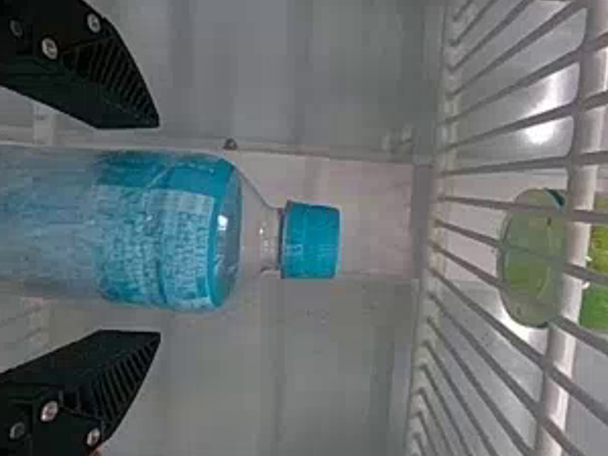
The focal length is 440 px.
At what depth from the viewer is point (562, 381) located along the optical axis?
0.135m

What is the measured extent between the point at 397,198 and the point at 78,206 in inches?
8.83

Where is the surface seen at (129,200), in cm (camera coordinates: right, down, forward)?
(-6.1, -1.0, 15.4)

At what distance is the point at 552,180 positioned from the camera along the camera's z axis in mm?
327

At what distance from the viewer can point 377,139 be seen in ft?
1.079

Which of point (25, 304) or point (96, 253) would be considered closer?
point (96, 253)

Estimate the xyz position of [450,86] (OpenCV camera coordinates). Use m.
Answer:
(0.099, -0.096, 0.295)

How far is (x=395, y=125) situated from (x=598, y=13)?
0.645ft

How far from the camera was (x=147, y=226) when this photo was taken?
0.497ft

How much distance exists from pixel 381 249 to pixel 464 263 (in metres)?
0.095

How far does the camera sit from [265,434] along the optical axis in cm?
35.7

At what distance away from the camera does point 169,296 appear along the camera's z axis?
159 mm

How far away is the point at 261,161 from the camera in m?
0.329

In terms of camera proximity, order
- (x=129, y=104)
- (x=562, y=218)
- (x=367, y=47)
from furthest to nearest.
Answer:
(x=367, y=47)
(x=129, y=104)
(x=562, y=218)

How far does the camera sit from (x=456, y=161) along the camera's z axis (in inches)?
13.11

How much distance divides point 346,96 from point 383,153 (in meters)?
0.050

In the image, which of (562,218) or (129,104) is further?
(129,104)

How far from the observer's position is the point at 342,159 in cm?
32.5

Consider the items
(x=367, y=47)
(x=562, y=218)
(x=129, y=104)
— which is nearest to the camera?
(x=562, y=218)

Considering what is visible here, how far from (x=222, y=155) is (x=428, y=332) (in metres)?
0.197

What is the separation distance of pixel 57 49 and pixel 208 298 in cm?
9.1

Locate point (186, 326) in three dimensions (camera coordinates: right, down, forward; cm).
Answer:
(-9.3, 7.8, 35.1)
